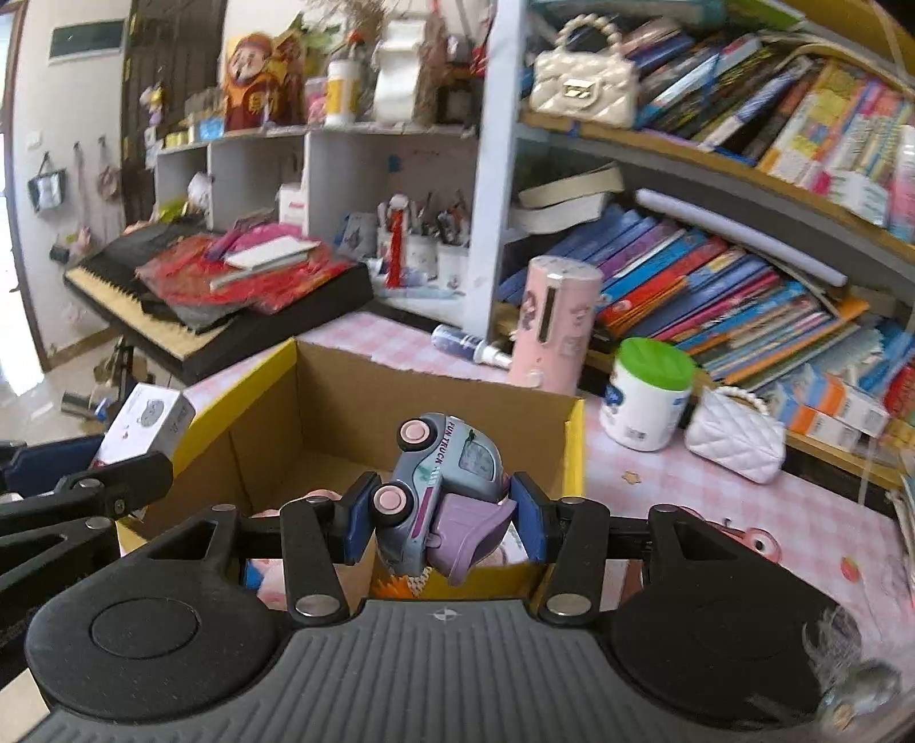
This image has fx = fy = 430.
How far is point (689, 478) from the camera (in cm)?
40.0
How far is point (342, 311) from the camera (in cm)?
67.0
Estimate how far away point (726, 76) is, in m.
0.328
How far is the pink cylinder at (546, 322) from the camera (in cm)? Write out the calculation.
Real size: about 8.2 cm
Endpoints: (519, 317), (591, 332)
Size in the image = sqrt((591 - 519)^2 + (332 - 317)^2) = 74 px
Depth = focal length * real size / size in the image = 430 * 8.2 / 74 = 47.6 cm
